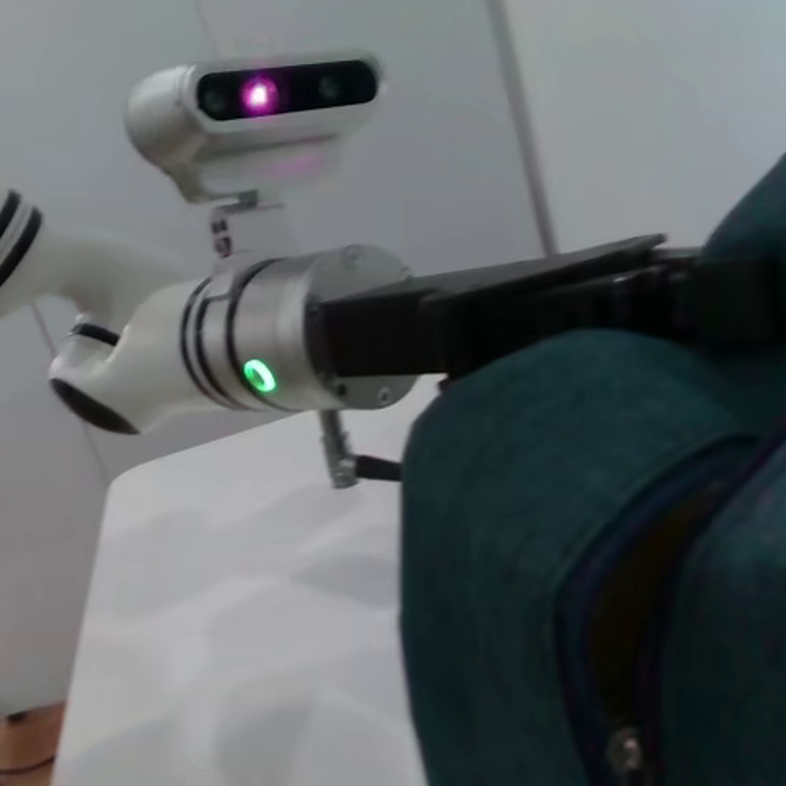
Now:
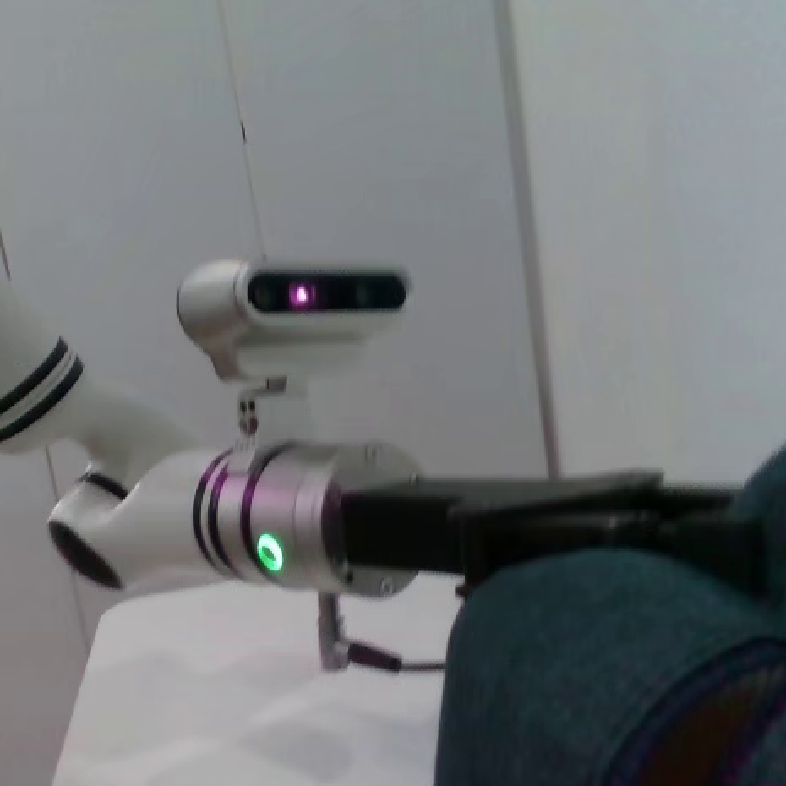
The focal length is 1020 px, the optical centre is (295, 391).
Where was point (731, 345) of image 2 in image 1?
[720, 104]
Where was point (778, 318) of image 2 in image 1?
[765, 66]
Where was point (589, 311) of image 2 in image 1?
[571, 94]
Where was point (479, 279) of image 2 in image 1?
[454, 79]
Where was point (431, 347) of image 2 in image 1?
[415, 160]
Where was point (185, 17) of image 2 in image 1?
out of view
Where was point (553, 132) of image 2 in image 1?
out of view
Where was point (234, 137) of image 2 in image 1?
out of view
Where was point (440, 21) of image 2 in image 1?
out of view
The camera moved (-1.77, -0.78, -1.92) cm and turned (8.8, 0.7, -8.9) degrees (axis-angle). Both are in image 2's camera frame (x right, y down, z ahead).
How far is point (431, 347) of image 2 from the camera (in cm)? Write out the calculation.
Same point in image 1: (415, 160)
Lens distortion: small
With the camera's turn undone = (415, 160) rotated by (-8.8, -0.7, 8.9) degrees = (422, 340)
Shift in x = 422 - 431 = -9 px, too small to triangulate
Depth ≈ 142.3 cm
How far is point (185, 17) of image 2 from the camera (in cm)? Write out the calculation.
Same point in image 1: out of view, so can't triangulate
Depth ≈ 138.7 cm
